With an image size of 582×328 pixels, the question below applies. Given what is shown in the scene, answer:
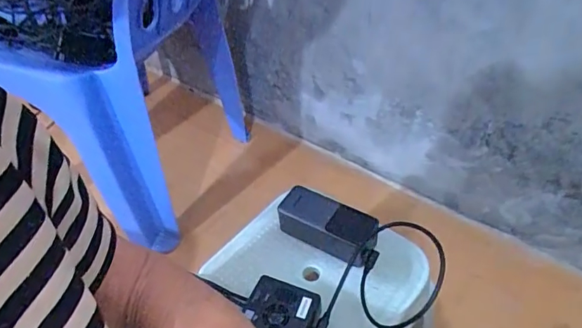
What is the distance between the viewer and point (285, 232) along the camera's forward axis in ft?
2.159

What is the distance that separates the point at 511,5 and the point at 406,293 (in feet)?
1.780

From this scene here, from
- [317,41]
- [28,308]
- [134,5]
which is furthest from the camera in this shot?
[317,41]

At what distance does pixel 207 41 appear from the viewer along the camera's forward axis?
1.079 metres

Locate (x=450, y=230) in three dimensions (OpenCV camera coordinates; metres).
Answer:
(0.338, 0.140, 0.982)

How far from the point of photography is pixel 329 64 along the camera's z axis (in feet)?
3.508

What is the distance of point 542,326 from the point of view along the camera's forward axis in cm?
84.6

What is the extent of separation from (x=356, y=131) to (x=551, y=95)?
42.0cm

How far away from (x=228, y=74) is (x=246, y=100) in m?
0.158

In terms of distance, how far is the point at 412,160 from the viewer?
40.83 inches

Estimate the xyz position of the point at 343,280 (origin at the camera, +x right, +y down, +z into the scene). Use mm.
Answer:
(67, 150, 599)

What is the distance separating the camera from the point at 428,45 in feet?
3.018

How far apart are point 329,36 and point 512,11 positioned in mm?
382

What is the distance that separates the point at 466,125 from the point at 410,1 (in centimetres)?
26.3

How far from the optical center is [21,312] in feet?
0.602

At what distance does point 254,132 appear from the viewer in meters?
1.273

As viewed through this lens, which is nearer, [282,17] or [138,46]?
[138,46]

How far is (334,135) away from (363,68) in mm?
198

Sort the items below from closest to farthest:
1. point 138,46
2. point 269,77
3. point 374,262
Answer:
point 374,262
point 138,46
point 269,77

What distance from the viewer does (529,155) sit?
846 millimetres

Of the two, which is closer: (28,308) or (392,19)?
(28,308)

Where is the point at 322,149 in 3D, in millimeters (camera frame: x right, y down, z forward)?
(82, -37, 1197)

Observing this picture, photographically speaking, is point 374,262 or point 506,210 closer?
point 374,262
